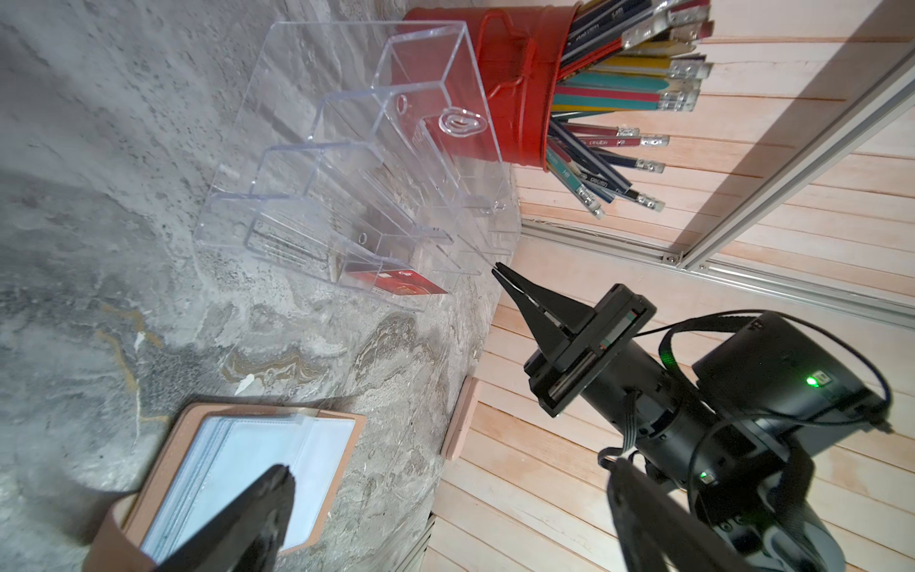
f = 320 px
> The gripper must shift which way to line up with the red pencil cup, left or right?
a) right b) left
a)
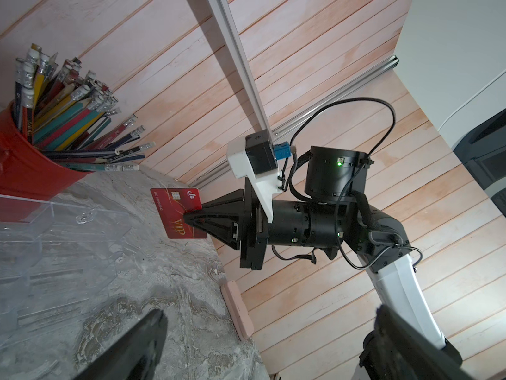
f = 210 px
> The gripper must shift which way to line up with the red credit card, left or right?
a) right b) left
b)
